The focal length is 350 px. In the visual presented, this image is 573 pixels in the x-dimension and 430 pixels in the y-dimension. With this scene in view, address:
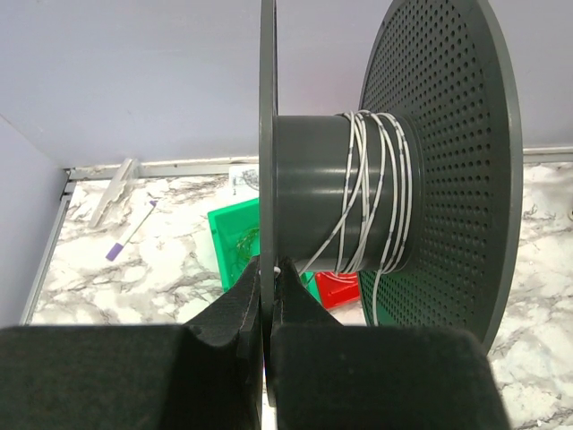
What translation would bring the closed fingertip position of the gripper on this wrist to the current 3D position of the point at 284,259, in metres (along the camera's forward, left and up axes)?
(-0.008, -0.005, 0.003)

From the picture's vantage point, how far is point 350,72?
49.4cm

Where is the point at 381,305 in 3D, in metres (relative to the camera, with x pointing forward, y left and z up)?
(0.195, -0.051, -0.048)

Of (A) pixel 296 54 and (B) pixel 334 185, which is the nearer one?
(B) pixel 334 185

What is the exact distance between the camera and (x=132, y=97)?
0.54m

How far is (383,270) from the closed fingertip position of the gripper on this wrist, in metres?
0.06

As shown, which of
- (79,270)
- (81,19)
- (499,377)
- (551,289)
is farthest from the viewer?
(79,270)

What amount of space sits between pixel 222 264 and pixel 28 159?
44.1 cm

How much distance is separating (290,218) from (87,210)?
61.4 centimetres

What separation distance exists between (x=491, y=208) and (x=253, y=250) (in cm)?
48.4

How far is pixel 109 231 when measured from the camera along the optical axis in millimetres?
614

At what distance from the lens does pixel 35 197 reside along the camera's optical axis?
0.64 m

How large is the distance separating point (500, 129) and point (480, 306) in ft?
0.17

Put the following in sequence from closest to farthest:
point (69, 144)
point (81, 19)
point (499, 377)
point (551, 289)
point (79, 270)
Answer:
point (81, 19), point (499, 377), point (551, 289), point (79, 270), point (69, 144)

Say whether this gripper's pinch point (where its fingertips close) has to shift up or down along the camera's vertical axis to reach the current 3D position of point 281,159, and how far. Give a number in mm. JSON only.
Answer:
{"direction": "up", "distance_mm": 44}

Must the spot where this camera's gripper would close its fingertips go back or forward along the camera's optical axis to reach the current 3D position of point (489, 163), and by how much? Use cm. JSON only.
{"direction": "back", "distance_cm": 4.2}

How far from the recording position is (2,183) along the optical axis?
572mm

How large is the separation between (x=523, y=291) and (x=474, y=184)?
1.647 ft

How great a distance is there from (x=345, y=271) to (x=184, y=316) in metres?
0.43

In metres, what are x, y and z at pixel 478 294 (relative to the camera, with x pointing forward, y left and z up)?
(0.109, -0.059, -0.023)

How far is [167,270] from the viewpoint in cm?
57.2

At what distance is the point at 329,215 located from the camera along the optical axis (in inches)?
5.89

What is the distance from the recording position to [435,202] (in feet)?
0.45

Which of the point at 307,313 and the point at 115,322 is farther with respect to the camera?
the point at 115,322

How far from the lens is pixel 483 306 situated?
10.6 centimetres

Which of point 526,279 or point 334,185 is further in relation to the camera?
point 526,279

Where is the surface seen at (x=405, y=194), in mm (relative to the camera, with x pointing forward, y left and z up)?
(147, -48, 10)
